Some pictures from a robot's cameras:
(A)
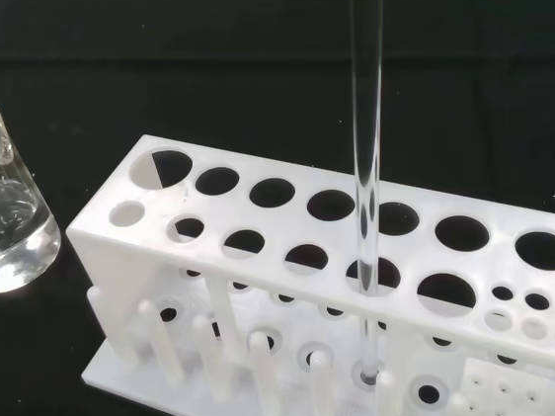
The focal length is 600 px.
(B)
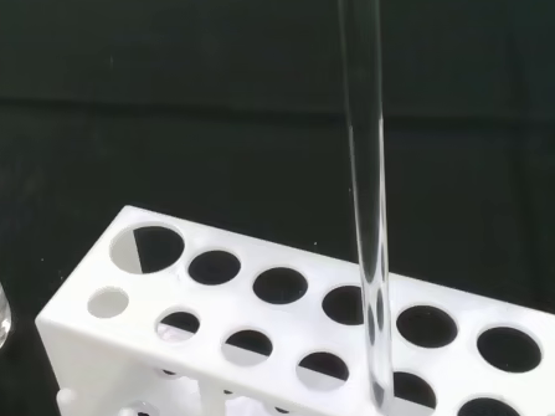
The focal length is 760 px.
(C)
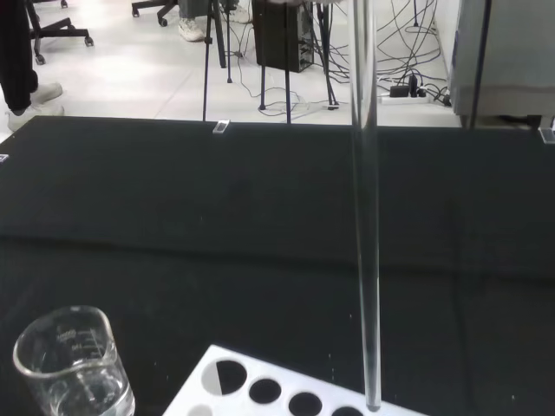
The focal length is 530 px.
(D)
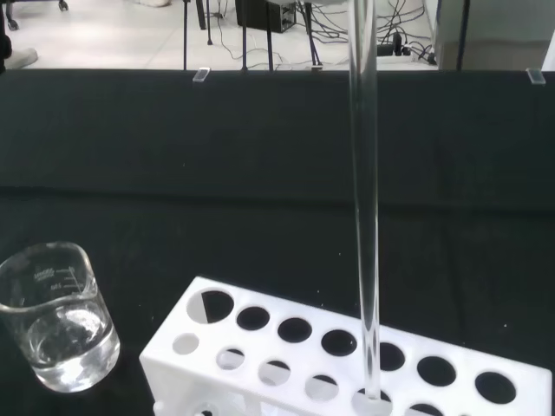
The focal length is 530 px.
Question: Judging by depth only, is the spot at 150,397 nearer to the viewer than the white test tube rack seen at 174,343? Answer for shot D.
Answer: No

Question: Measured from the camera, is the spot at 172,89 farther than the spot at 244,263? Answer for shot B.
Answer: Yes

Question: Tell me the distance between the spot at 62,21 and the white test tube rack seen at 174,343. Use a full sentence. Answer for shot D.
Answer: From the spot at 62,21 to the white test tube rack seen at 174,343 it is 343 cm.

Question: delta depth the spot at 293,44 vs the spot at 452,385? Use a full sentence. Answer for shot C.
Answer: Relative to the spot at 452,385, the spot at 293,44 is further back by 239 cm.

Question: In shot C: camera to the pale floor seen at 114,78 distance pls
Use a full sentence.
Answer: The camera is separated from the pale floor seen at 114,78 by 306 cm.

